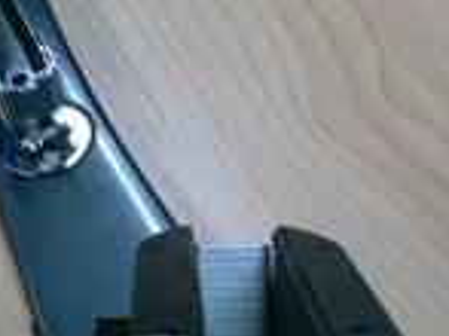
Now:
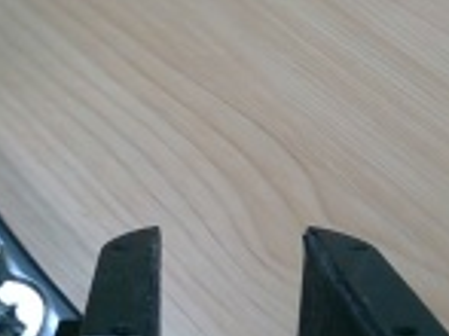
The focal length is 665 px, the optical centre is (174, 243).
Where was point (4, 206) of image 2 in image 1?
[71, 30]
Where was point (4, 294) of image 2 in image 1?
[59, 117]
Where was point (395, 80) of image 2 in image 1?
out of view
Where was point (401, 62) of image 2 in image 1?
out of view
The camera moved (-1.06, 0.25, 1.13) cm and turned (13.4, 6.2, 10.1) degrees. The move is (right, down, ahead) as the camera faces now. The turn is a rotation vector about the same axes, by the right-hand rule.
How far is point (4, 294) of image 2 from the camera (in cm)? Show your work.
Match in image 1: (59, 117)
Lens distortion: small
With the camera's turn undone = (59, 117) rotated by (-13.4, -6.2, -10.1) degrees = (-22, 301)
Parallax in x = -22 − 4 = -26 px
Pixels from centre = -22 − 174 = -196 px
Depth = (focal length × move right − pixels from centre × move ahead) ÷ parallax = (665 × (-1.06) − (-196) × 1.13) ÷ (-26) = (-704.9 − (-221.48)) ÷ (-26) = -483.42 ÷ (-26) = 18.6 cm
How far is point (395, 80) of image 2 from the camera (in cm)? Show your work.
Match in image 1: out of view, so can't triangulate
Estimated depth ≈ 25.5 cm
